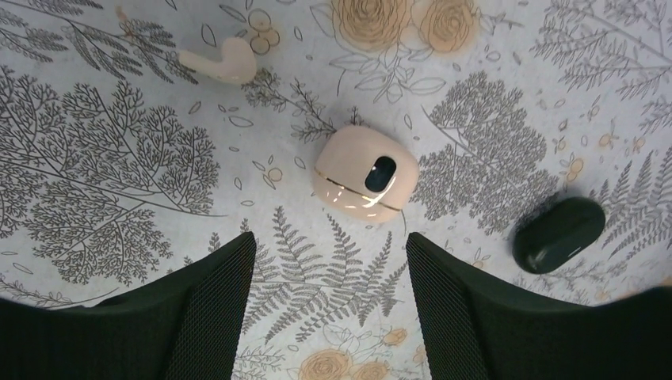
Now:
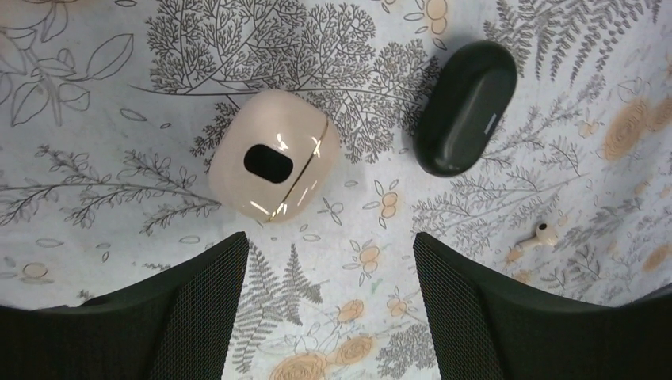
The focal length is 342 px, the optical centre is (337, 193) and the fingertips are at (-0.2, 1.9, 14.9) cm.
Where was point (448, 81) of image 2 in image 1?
[564, 213]
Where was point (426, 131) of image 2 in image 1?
[533, 235]
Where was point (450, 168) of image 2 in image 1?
[533, 267]
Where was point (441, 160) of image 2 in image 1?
[532, 258]
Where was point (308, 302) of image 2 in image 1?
[380, 310]
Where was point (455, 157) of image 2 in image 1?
[541, 261]
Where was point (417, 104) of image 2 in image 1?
[531, 214]
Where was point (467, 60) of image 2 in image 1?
[581, 207]
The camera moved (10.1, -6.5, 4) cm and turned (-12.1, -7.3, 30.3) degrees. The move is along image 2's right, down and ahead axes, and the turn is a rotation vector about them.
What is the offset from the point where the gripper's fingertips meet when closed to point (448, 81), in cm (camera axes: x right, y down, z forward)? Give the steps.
In image 1: (564, 213)
Lens distortion: small
With the camera's turn undone = (564, 213) rotated by (12.1, 7.3, -30.3) degrees = (600, -7)
Parallax in x = 600 - 448 = 152 px
Pixels from centre = 600 - 337 = 263 px
Depth = (focal length · move right - pixels from centre · move ahead) / parallax = (342 · 10.1 - 263 · 4) / 152 = (3454.2 - 1052) / 152 = 2402.2 / 152 = 15.8 cm
Right of the camera = (x - centre x) · depth / focal length = (448 - 337) · 15.8 / 342 = 5.1 cm
Down from the camera = (y - centre y) · depth / focal length = (81 - 193) · 15.8 / 342 = -5.2 cm
Offset = (right, down, depth) - fingertips = (5.1, -5.2, 15.8) - (-0.2, 1.9, 14.9) = (5.3, -7.1, 0.9) cm
Would closing now pinch that exact spot? no
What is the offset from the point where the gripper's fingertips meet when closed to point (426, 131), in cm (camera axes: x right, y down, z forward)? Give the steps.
In image 1: (533, 235)
Lens distortion: small
With the camera's turn undone = (533, 235) rotated by (12.1, 7.3, -30.3) degrees = (575, 37)
Parallax in x = 575 - 426 = 149 px
Pixels from centre = 575 - 337 = 238 px
Depth = (focal length · move right - pixels from centre · move ahead) / parallax = (342 · 10.1 - 238 · 4) / 149 = (3454.2 - 952) / 149 = 2502.2 / 149 = 16.8 cm
Right of the camera = (x - centre x) · depth / focal length = (426 - 337) · 16.8 / 342 = 4.4 cm
Down from the camera = (y - centre y) · depth / focal length = (131 - 193) · 16.8 / 342 = -3.0 cm
Offset = (right, down, depth) - fingertips = (4.4, -3.0, 16.8) - (-0.2, 1.9, 14.9) = (4.6, -4.9, 1.9) cm
Would closing now pinch that exact spot? no
